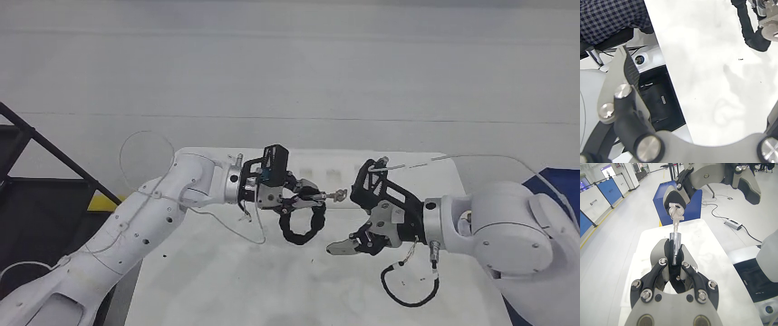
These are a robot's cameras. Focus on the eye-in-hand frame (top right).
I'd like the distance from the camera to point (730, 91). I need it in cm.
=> About 45.0 centimeters.
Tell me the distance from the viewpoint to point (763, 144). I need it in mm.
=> About 60 millimeters.
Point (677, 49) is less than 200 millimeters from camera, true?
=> Nope.
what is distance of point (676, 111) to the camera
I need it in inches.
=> About 35.9 inches.
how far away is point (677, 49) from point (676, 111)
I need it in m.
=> About 0.472 meters.
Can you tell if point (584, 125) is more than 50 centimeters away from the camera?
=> Nope.
